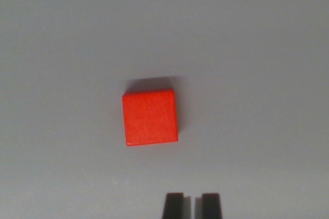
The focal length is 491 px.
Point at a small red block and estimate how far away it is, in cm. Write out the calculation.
Pixel: (150, 117)
Endpoints: (147, 90), (153, 144)
Apparent size = √((153 - 147)² + (144 - 90)²) = 54 px
Real size ≈ 4.6 cm
Depth = focal length × real size / apparent size = 491 × 4.6 / 54 = 41.8 cm
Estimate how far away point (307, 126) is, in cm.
44.4
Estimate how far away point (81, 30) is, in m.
0.432
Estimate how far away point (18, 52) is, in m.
0.430
